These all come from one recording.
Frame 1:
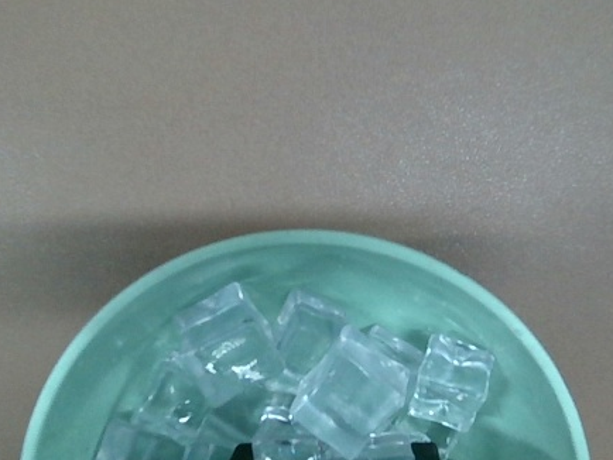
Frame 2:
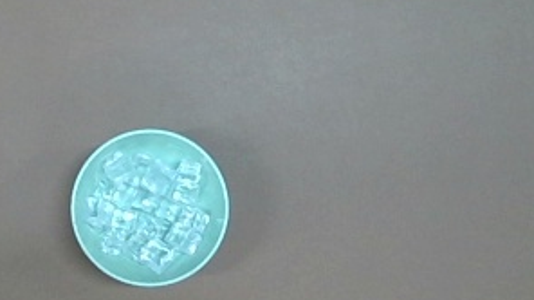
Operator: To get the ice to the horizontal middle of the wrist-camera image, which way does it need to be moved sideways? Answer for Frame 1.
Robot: Left.
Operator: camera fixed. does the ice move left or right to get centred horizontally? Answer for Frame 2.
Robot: Right.
